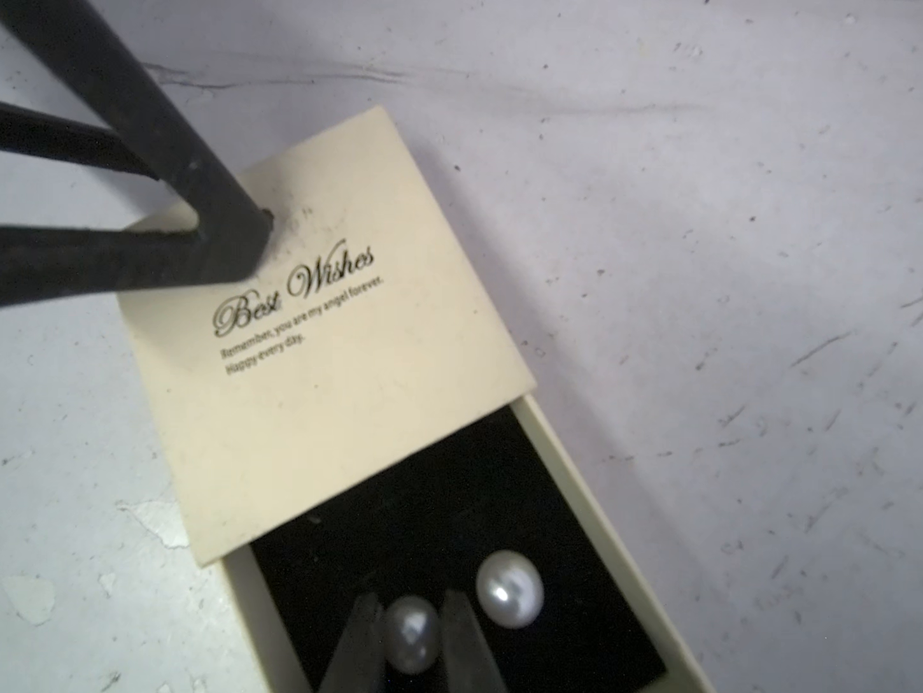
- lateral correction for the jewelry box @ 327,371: left
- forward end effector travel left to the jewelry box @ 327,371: 2.6 centimeters
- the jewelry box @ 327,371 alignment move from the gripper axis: 1.9 centimeters left / 4.4 centimeters up
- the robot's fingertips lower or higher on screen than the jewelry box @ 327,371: lower
